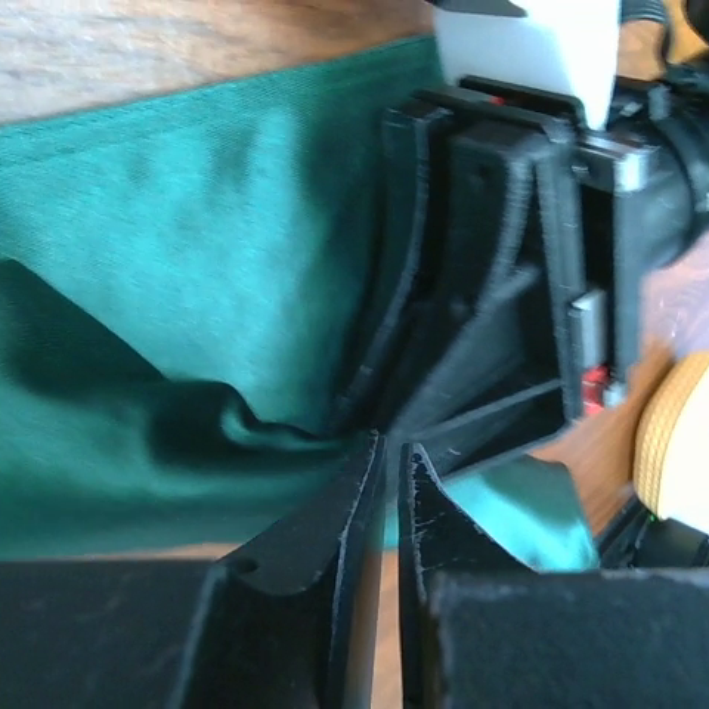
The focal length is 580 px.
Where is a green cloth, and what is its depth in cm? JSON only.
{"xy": [157, 262], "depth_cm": 13.6}
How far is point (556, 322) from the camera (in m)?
0.158
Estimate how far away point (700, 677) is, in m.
0.030
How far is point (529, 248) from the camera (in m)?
0.145
